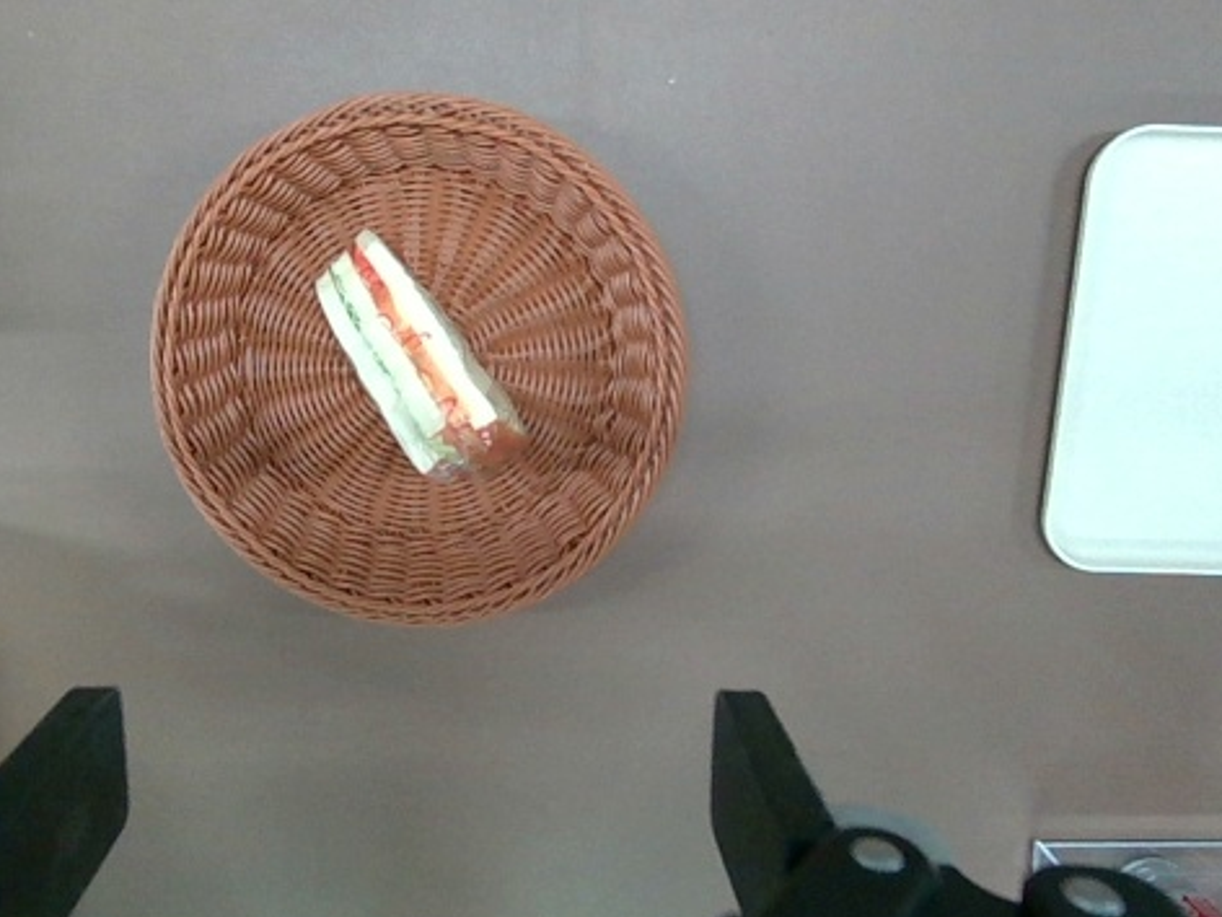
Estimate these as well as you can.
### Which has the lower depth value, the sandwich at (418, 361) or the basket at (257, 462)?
sandwich

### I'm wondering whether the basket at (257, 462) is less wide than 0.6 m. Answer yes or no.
Yes

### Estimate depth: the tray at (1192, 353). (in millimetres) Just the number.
589

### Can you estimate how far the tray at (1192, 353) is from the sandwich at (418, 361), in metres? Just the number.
0.458

